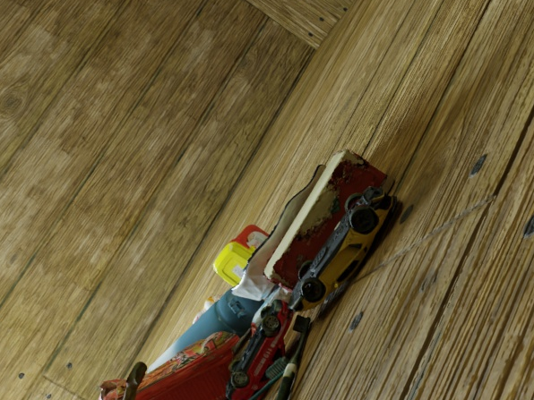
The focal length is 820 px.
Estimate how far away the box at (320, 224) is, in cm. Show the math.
Edges: (370, 163), (264, 273)
True size across the line of sight ≈ 17.0 cm
Size in pixels = √((370 − 264)² + (273 − 163)²) = 153 px
Distance = focal length × true size / size in pixels = 820 × 17.0 / 153 = 91.1 cm
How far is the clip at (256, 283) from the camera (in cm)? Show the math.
Edges: (238, 287), (275, 287)
True size across the line of sight ≈ 5.2 cm
Size in pixels = 275 − 238 = 37 px
Distance = focal length × true size / size in pixels = 820 × 5.2 / 37 = 115.2 cm
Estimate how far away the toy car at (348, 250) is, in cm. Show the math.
Edges: (384, 192), (300, 312)
True size across the line of sight ≈ 14.7 cm
Size in pixels = √((384 − 300)² + (312 − 192)²) = 146 px
Distance = focal length × true size / size in pixels = 820 × 14.7 / 146 = 82.6 cm
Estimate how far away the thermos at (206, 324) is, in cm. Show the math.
Edges: (149, 370), (234, 292)
True size across the line of sight ≈ 16.7 cm
Size in pixels = √((234 − 149)² + (370 − 292)²) = 115 px
Distance = focal length × true size / size in pixels = 820 × 16.7 / 115 = 119.1 cm
